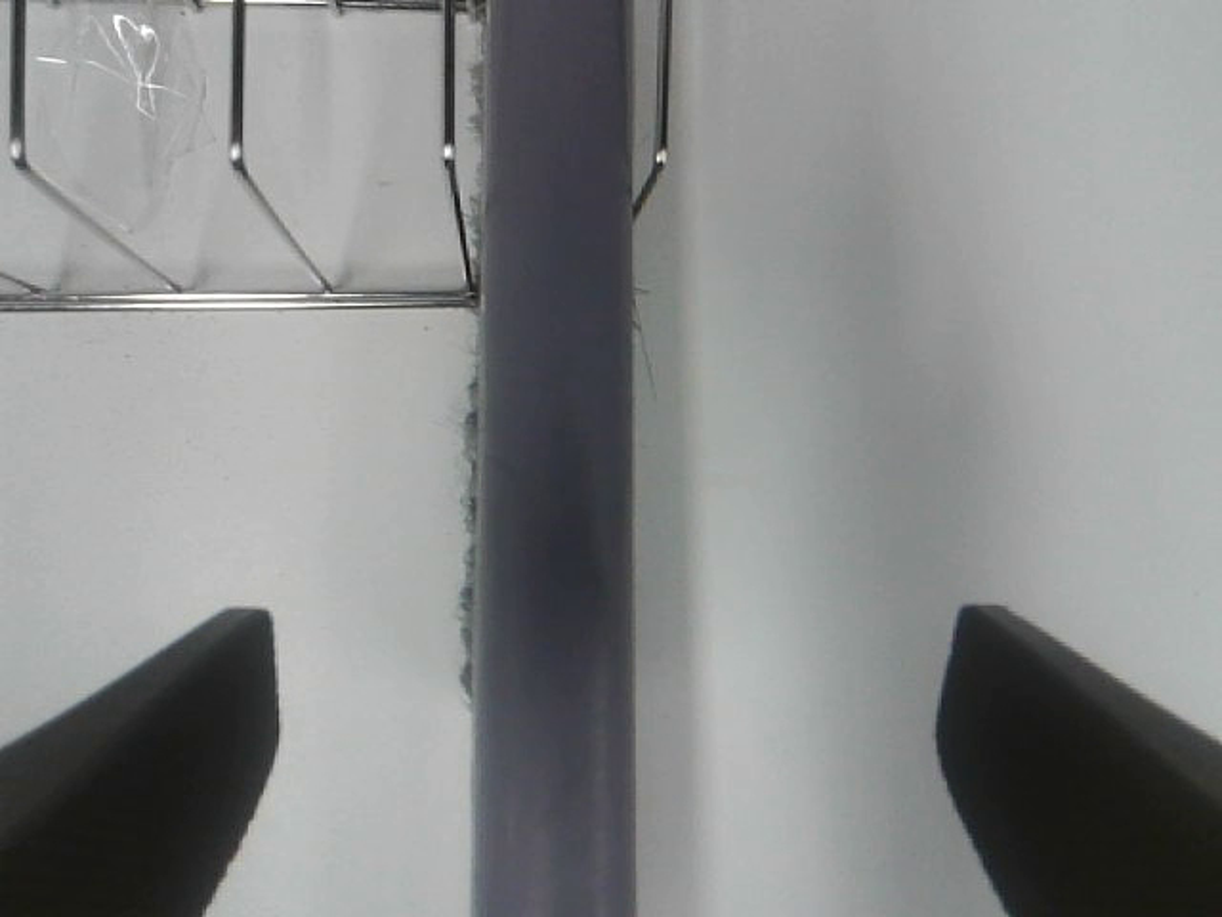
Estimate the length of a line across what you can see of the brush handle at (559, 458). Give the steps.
True size ≈ 2.8 cm
Edges: (480, 458), (631, 458)
Size in pixels = 631 − 480 = 151 px
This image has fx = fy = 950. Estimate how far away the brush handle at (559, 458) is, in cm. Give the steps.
Depth = focal length × true size / size in pixels = 950 × 2.8 / 151 = 17.6 cm
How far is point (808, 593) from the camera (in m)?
0.286
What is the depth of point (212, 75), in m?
0.263
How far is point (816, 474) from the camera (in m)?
0.286
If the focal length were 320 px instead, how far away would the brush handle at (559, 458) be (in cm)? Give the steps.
Depth = focal length × true size / size in pixels = 320 × 2.8 / 151 = 5.9 cm
